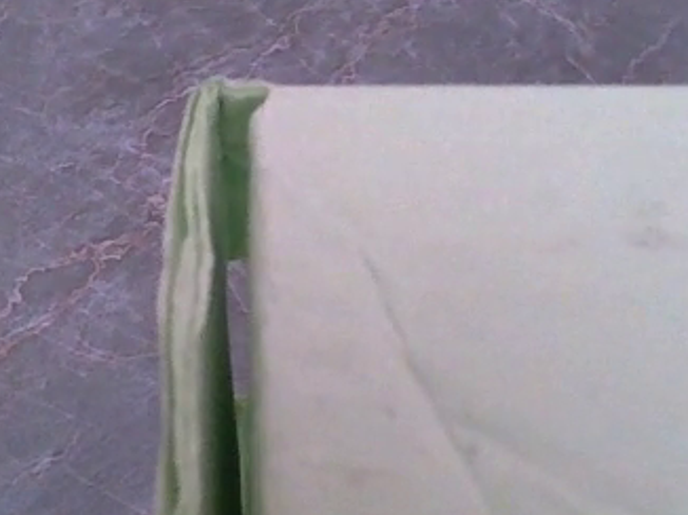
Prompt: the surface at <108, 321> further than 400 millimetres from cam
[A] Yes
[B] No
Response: [B] No

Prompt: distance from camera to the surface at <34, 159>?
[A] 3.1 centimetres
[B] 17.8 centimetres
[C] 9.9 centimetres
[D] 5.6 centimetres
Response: [B] 17.8 centimetres

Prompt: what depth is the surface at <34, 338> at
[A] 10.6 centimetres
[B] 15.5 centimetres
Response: [B] 15.5 centimetres

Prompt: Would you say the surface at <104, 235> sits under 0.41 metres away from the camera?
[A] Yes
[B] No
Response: [A] Yes

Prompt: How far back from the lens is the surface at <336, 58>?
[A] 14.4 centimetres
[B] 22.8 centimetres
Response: [B] 22.8 centimetres

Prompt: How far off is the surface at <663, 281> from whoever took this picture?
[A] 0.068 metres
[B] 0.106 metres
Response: [A] 0.068 metres

